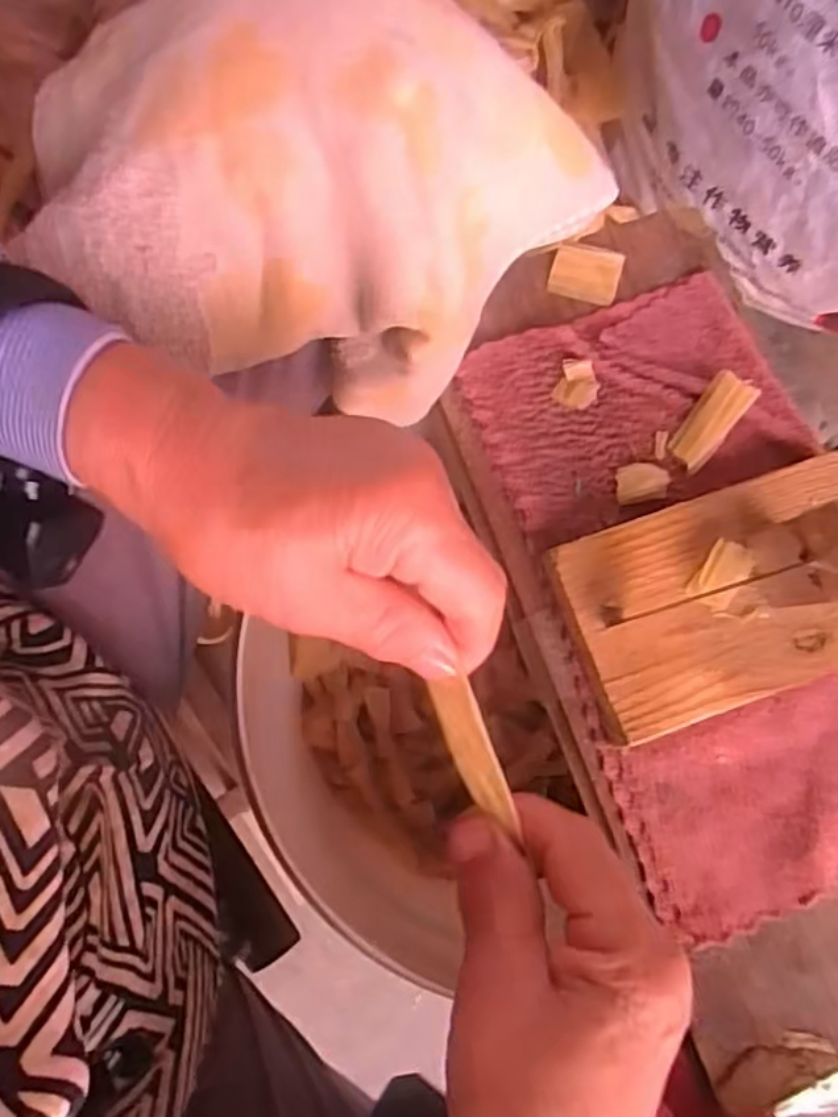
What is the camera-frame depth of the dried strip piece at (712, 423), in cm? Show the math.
Edge pixels: (744, 379), (678, 464)
Actual size parallel to the image plane ≈ 5.0 cm
Size in pixels = √((744 − 678)² + (464 − 379)²) = 108 px
Focal length ≈ 820 px
Distance from the camera = focal length × actual size / size in pixels = 820 × 5.0 / 108 = 38.0 cm
